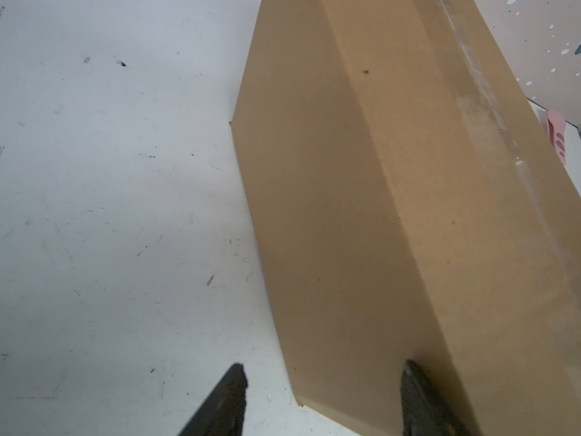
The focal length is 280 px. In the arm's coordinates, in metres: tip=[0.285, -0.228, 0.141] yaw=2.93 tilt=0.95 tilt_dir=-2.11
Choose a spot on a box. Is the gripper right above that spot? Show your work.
Box: at (435, 255)
Where the gripper would land: (242, 360)
Gap right in the image ≈ 0.023 m
Gap up in the image ≈ 0.032 m
Image right, in the arm's axes = (cos(yaw), sin(yaw)) = (cos(2.93), sin(2.93)) = (-0.978, 0.210)
Image up, in the arm's axes = (-sin(yaw), cos(yaw)) = (-0.210, -0.978)
Move = gap right · image right + gap up · image up = 0.023 · (-0.978, 0.210) + 0.032 · (-0.210, -0.978) = (-0.029, -0.026) m
Target = tip + move = (0.285, -0.228) + (-0.029, -0.026) = (0.256, -0.254) m
Distance to move = √((-0.029)² + (-0.026)²) = 0.039 m
Lined up (within 0.02 m)? 0.039 ≥ 0.02, so no
